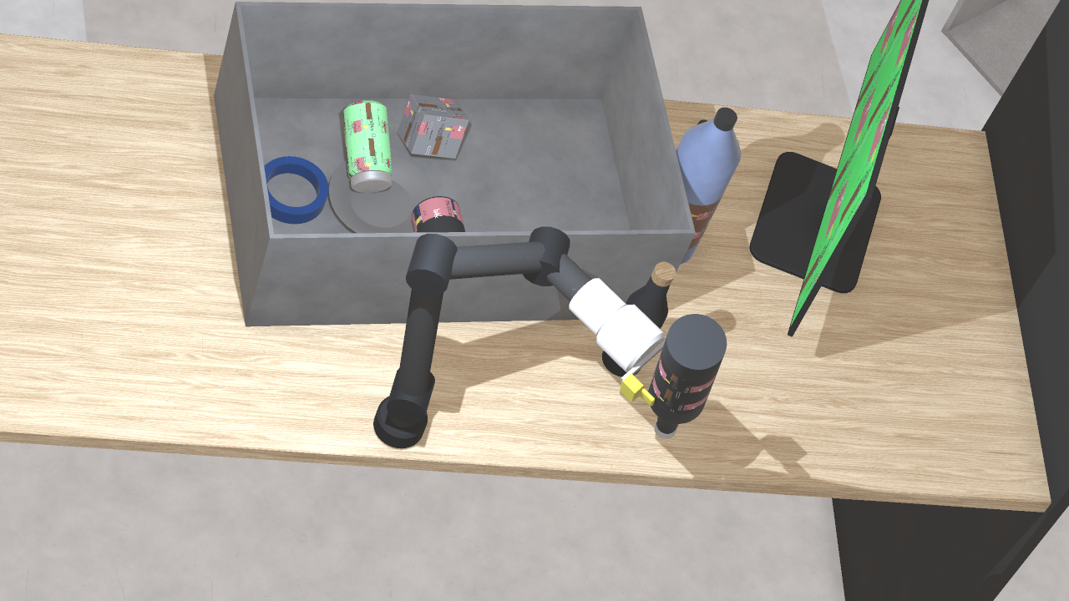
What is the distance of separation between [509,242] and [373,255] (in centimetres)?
18.8

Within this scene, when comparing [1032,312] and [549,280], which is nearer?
[549,280]

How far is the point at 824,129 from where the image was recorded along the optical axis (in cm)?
437.7

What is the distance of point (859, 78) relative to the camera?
18.323 ft

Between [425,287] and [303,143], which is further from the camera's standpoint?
[303,143]

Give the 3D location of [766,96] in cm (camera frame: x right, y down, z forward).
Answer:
(45.1, -39.7, 550.2)

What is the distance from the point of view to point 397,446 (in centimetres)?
387.4

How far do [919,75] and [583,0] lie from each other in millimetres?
693

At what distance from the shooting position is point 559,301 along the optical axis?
13.190 ft

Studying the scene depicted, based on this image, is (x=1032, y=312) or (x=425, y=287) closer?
(x=425, y=287)

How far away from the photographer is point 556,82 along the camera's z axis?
424.6 cm

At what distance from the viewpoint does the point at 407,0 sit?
17.796 feet

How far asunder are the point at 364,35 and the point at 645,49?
0.407m

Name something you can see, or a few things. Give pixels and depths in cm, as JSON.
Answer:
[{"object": "monitor", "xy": [838, 197], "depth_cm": 405.3}, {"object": "bottle", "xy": [686, 371], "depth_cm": 353.3}]

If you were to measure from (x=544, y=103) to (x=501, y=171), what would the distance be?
153 millimetres

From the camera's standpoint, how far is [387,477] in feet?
15.859

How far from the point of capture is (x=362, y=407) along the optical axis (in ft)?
12.813

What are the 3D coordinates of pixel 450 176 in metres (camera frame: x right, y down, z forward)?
(-0.123, -0.182, 4.155)
